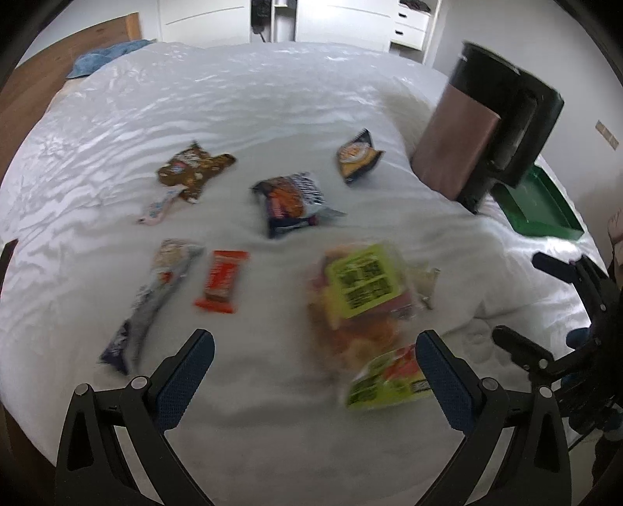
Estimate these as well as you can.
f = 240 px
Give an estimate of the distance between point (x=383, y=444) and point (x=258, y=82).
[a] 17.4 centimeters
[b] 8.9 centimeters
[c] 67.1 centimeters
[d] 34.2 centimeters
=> [c] 67.1 centimeters
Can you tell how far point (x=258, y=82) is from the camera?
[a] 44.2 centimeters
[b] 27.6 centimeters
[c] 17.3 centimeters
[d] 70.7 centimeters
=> [a] 44.2 centimeters
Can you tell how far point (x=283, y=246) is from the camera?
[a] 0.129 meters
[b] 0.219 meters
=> [b] 0.219 meters
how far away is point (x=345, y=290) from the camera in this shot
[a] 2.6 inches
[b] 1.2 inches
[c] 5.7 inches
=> [c] 5.7 inches
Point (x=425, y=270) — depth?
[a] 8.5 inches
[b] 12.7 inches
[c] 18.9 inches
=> [a] 8.5 inches
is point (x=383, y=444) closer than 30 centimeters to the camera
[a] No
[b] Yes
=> [b] Yes
